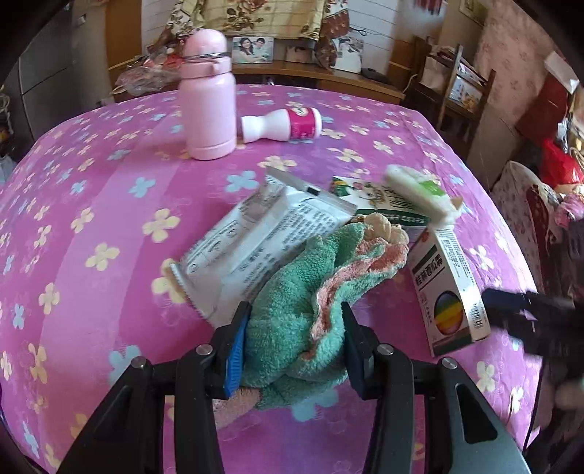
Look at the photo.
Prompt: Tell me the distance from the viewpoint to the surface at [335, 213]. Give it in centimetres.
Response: 16.9 cm

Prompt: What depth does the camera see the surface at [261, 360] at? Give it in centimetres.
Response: 8.4 cm

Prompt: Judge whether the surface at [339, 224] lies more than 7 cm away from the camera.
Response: yes

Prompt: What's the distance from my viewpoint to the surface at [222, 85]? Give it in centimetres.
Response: 18.7 cm

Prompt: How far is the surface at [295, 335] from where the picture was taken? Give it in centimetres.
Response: 8.8 cm

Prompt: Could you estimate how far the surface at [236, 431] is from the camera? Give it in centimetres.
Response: 10.5 cm

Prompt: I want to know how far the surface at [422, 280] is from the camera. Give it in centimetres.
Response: 17.0 cm

